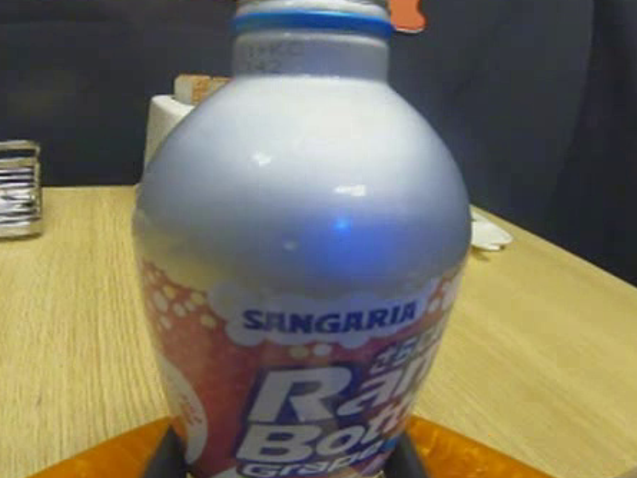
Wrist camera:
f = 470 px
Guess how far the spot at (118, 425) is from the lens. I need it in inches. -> Roughly 6.3 inches
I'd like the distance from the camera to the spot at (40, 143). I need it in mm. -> Roughly 449 millimetres
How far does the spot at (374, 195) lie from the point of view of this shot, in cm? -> Roughly 6.3 centimetres
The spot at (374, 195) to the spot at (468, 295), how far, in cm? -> Roughly 32.7 centimetres
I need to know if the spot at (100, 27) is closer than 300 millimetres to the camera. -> No
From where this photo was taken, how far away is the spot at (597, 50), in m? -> Roughly 0.751 metres
